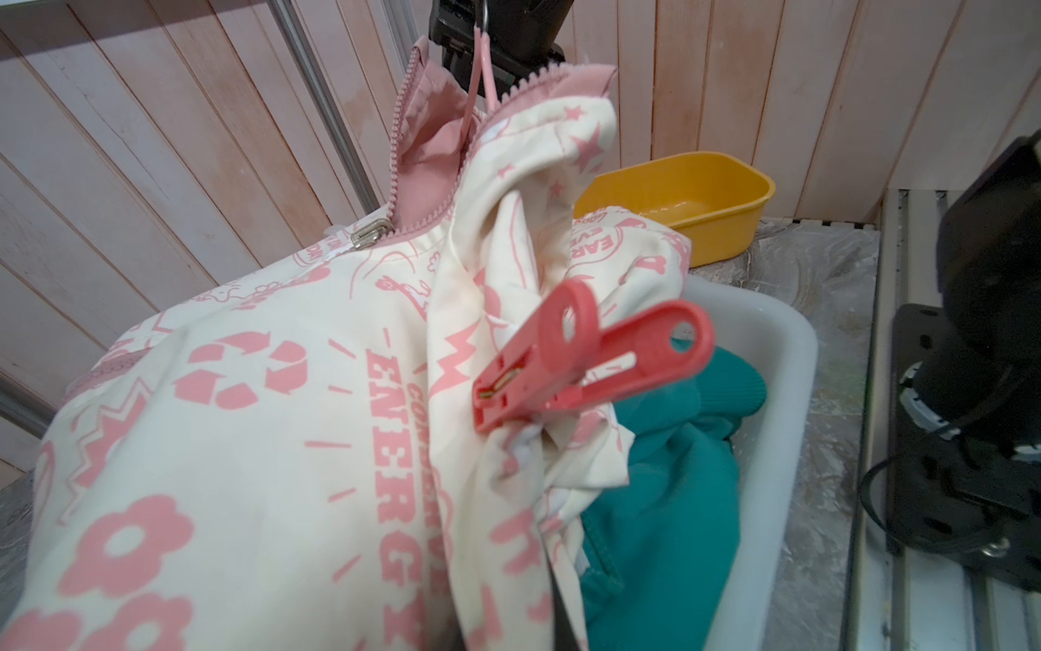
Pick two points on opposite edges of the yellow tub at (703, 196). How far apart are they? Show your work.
True size ≈ 18.4 cm
Opposite edges: (616, 170), (756, 230)
Apparent size = sqrt((756 - 616)^2 + (230 - 170)^2) = 152 px
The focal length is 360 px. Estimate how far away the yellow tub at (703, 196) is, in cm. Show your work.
Distance from the camera = focal length * true size / apparent size = 360 * 18.4 / 152 = 43.6 cm
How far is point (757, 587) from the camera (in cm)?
11.6
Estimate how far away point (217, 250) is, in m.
0.539
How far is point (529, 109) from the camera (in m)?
0.110
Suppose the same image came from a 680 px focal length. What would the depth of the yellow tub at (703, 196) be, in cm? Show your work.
Distance from the camera = focal length * true size / apparent size = 680 * 18.4 / 152 = 82.3 cm
